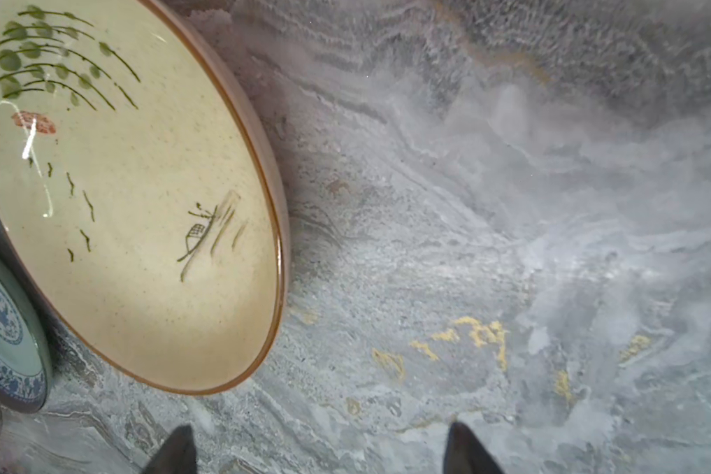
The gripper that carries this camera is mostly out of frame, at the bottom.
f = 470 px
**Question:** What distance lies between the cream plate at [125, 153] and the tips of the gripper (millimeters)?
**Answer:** 169

